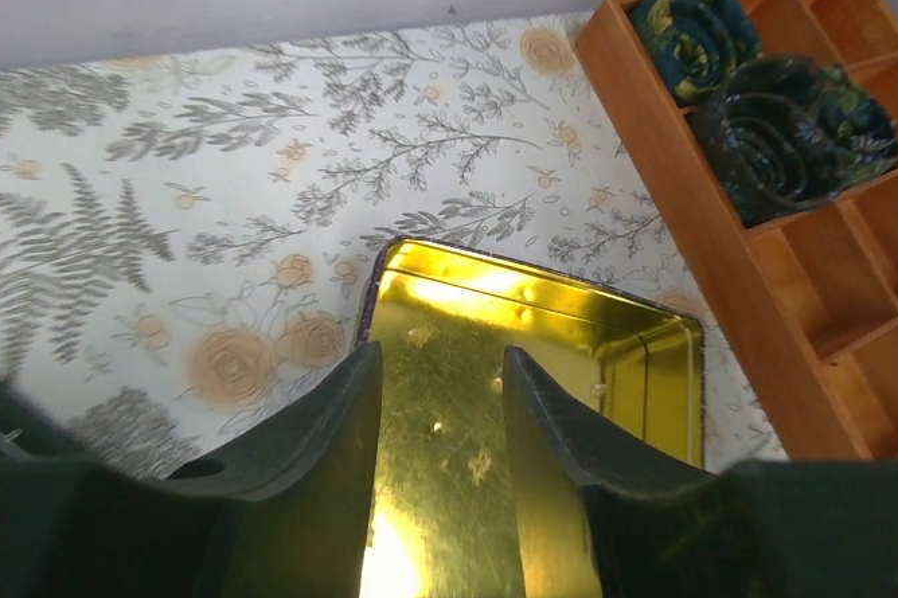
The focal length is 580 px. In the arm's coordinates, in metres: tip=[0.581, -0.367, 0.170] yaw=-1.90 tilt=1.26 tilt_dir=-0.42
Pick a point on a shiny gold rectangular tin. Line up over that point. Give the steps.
Shiny gold rectangular tin: pixel (460, 303)
Where the gripper would land: (358, 428)
Offset right in the picture ~ 0.050 m
Offset up in the picture ~ 0.069 m
Picture right, in the arm's axes = (cos(yaw), sin(yaw)) = (cos(-1.90), sin(-1.90)) = (-0.323, -0.946)
Picture up, in the arm's axes = (-sin(yaw), cos(yaw)) = (0.946, -0.323)
Move = offset right * picture right + offset up * picture up = 0.050 * (-0.323, -0.946) + 0.069 * (0.946, -0.323) = (0.049, -0.070) m
Goal = tip + move = (0.581, -0.367) + (0.049, -0.070) = (0.630, -0.437) m
Distance to move = sqrt(0.049**2 + (-0.070)**2) = 0.085 m
Already lined up (within 0.02 m)? 0.085 >= 0.02, so no
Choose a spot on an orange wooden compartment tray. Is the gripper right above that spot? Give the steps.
Orange wooden compartment tray: pixel (875, 340)
Where the gripper would land: (358, 428)
Offset right in the picture ~ 0.323 m
Offset up in the picture ~ 0.065 m
Picture right, in the arm's axes = (cos(yaw), sin(yaw)) = (cos(-1.90), sin(-1.90)) = (-0.323, -0.946)
Picture up, in the arm's axes = (-sin(yaw), cos(yaw)) = (0.946, -0.323)
Move = offset right * picture right + offset up * picture up = 0.323 * (-0.323, -0.946) + 0.065 * (0.946, -0.323) = (-0.043, -0.327) m
Goal = tip + move = (0.581, -0.367) + (-0.043, -0.327) = (0.538, -0.694) m
Distance to move = sqrt((-0.043)**2 + (-0.327)**2) = 0.330 m
Lined up (within 0.02 m)? 0.330 >= 0.02, so no
